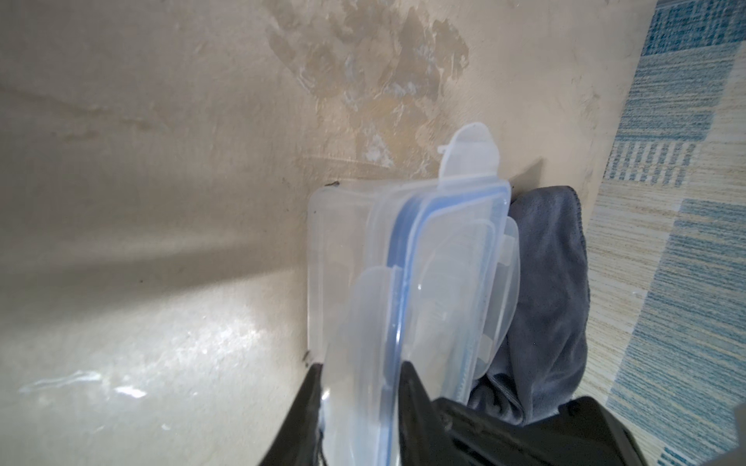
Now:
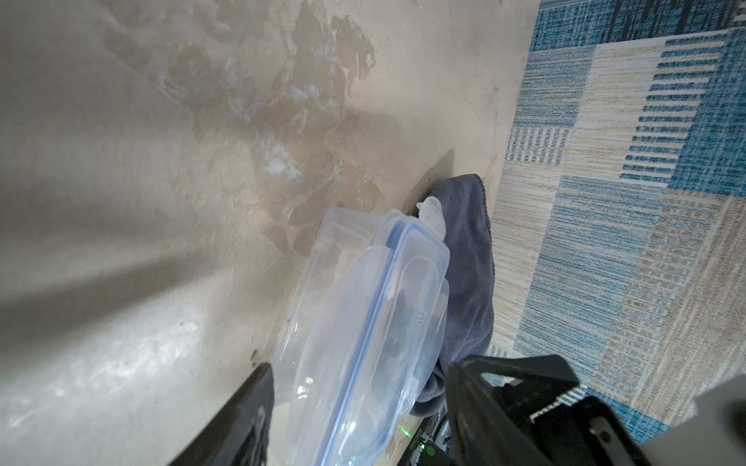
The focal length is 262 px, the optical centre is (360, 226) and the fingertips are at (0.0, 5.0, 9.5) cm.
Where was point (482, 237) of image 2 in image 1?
[575, 256]
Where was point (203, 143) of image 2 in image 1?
[322, 127]
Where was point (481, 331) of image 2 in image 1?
[571, 364]
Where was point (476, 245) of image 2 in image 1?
[568, 263]
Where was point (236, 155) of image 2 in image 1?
[344, 140]
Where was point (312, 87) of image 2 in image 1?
[410, 84]
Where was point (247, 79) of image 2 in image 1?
[360, 74]
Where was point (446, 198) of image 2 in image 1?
[532, 208]
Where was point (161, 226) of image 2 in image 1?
[286, 193]
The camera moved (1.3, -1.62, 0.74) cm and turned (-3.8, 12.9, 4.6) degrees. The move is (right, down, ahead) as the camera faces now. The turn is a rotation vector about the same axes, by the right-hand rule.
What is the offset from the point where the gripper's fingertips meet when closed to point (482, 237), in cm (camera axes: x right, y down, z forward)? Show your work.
Same point in image 1: (575, 256)
Lens distortion: small, but non-square pixels can throw off triangulation
Depth by eye ≈ 27.4 cm
Right of the camera = (x - centre x) · depth / focal length = (482 - 360) · 27.4 / 262 = 12.8 cm
Down from the camera = (y - centre y) · depth / focal length = (237 - 226) · 27.4 / 262 = 1.2 cm
From the fingertips = (right, down, depth) - fingertips = (12.8, 1.2, 27.4) - (0.0, 5.0, 9.5) = (12.8, -3.8, 17.9) cm
Between the fingers? no
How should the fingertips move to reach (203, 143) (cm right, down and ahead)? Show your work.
Same point in image 1: (322, 127)
Lens distortion: small
With the camera's turn undone = (322, 127) rotated by (3.8, -12.9, -4.6) degrees = (247, 105)
Shift in x = 247 - 203 = 44 px
Pixels from centre = 247 - 360 = -113 px
Depth = (focal length · move right - pixels from centre · move ahead) / shift = (262 · 1.3 - (-113) · 0.74) / 44 = (340.6 - (-83.62)) / 44 = 424.22 / 44 = 9.6 cm
Right of the camera ≈ -5.8 cm
Down from the camera ≈ -2.9 cm
From the fingertips = (right, down, depth) - fingertips = (-5.8, -2.9, 9.6) - (0.0, 5.0, 9.5) = (-5.8, -7.9, 0.1) cm
Between the fingers? no
